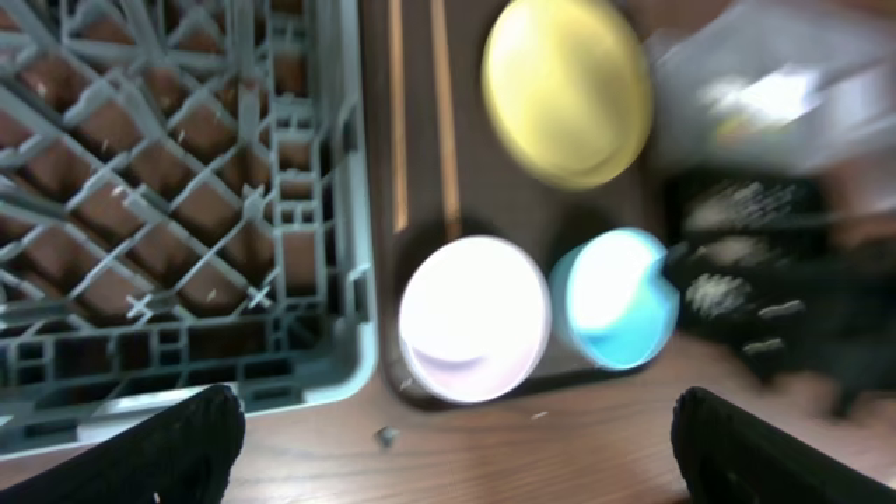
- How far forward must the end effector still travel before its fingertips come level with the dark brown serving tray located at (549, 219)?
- Approximately 32.4 cm.
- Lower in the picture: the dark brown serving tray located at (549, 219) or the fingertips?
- The fingertips are lower in the picture.
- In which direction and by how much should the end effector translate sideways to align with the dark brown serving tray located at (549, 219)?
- My estimate is 9.1 cm to the right.
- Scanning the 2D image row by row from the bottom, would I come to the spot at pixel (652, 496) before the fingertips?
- Yes.
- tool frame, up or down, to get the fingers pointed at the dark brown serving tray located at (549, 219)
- Move the gripper down.
